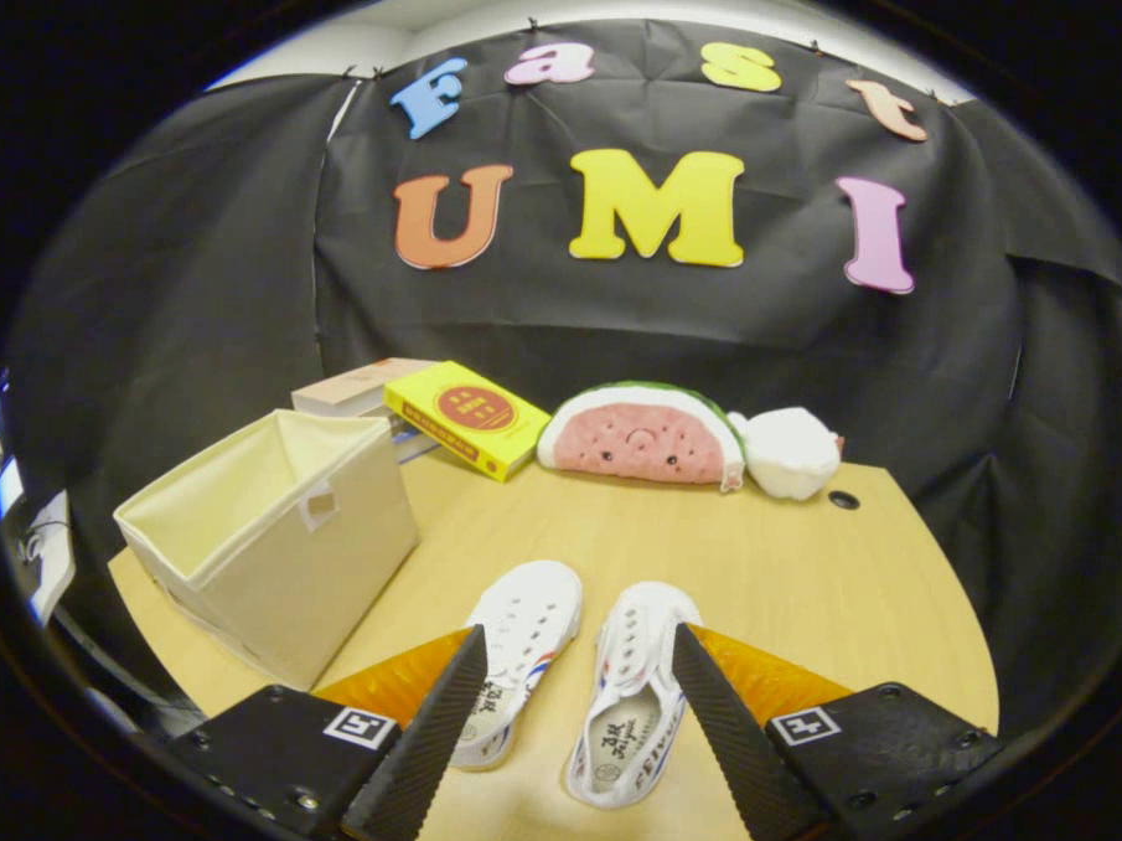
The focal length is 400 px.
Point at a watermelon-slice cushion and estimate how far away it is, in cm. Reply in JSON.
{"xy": [637, 429], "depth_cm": 53.3}
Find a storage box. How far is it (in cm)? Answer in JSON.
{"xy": [268, 531], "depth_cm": 18.5}
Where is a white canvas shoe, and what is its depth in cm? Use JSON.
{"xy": [637, 702], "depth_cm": 19.5}
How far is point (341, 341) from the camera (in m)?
0.908
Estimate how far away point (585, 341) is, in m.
0.813
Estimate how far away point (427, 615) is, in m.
0.309
